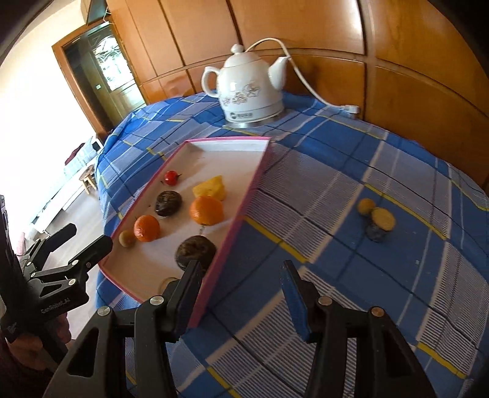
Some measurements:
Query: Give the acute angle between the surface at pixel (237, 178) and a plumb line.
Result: About 89°.
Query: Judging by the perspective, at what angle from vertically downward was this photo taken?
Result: About 42°.
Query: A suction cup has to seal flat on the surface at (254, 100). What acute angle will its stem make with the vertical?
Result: About 89°.
